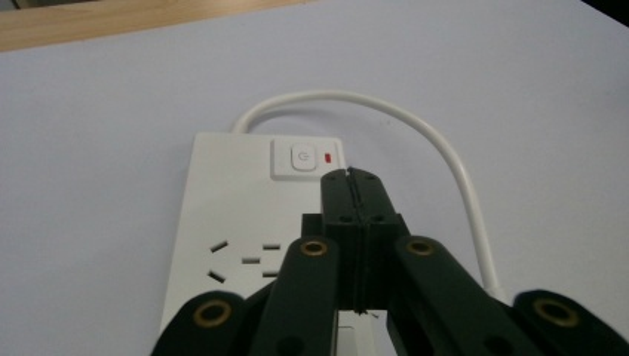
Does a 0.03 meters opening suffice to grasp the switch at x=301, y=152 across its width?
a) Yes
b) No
a
